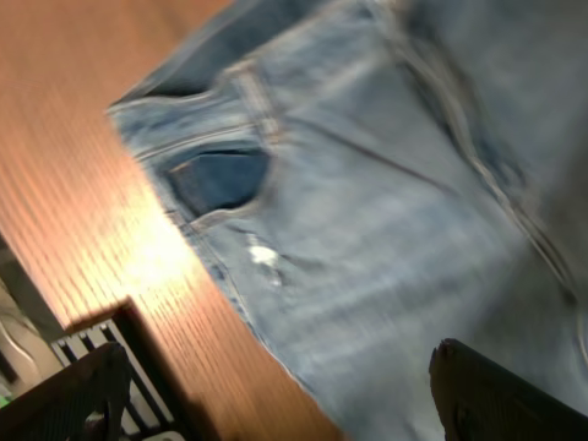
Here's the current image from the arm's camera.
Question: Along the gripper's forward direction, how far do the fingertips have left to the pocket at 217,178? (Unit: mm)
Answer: 199 mm or so.

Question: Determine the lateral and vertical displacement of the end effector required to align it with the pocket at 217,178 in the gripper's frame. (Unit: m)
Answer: The gripper should go 0.045 m to the left and 0.026 m down.

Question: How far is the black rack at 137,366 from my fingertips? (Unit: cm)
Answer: 26.4 cm.

